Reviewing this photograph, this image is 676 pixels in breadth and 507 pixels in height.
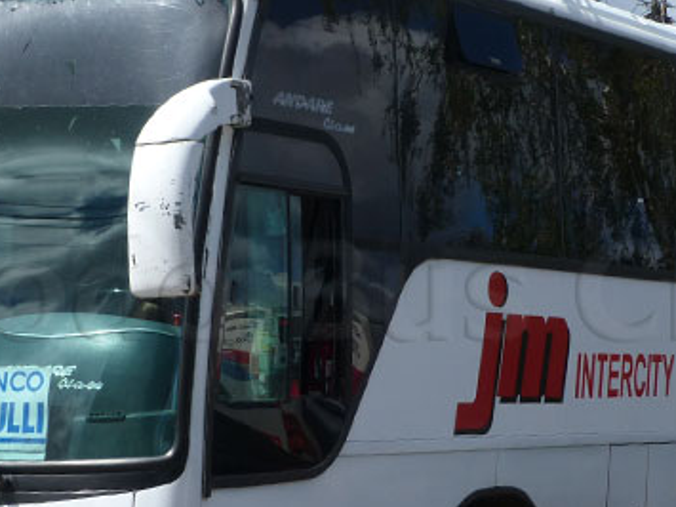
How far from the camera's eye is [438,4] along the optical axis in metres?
8.09

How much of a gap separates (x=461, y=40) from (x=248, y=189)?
1869mm

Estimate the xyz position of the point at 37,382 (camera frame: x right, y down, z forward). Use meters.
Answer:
(-1.05, 0.45, 6.33)

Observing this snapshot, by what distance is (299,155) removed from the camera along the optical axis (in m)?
7.03

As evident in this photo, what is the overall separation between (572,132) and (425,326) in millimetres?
1789

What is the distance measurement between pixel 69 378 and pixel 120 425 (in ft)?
0.81

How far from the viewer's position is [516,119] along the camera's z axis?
8.60 m

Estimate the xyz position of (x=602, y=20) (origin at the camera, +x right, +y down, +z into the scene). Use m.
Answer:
(1.37, -1.20, 9.45)

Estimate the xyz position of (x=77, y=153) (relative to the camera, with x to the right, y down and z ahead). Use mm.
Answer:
(-940, -360, 6577)

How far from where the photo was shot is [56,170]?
6.58 m

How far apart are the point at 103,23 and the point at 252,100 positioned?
0.65 m

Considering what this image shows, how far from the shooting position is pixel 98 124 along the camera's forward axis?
6614mm

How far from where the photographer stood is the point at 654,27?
10096mm

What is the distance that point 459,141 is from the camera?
319 inches

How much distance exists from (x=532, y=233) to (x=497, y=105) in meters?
0.62

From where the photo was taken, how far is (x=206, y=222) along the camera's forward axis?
646 cm

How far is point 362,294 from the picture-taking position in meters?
7.28

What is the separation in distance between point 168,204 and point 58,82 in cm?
136

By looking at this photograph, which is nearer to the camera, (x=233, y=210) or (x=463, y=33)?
(x=233, y=210)

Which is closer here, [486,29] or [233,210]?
[233,210]

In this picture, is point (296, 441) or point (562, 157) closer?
point (296, 441)
